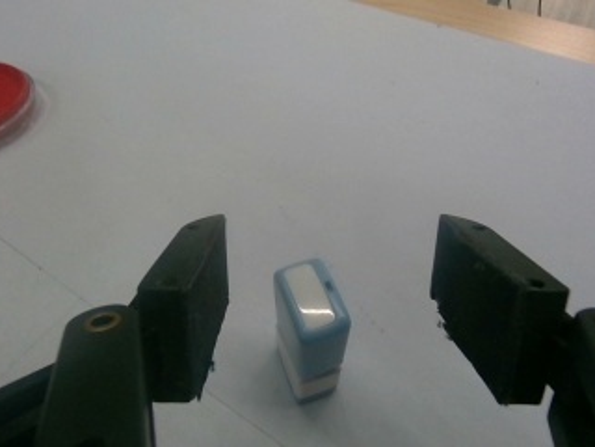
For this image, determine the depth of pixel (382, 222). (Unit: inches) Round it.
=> 8 inches, roughly.
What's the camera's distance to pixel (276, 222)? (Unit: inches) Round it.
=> It's about 8 inches away.
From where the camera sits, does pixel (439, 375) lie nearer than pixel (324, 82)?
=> yes
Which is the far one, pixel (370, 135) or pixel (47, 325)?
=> That would be pixel (370, 135).
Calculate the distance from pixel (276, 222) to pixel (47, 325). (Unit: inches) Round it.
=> 4 inches or so.
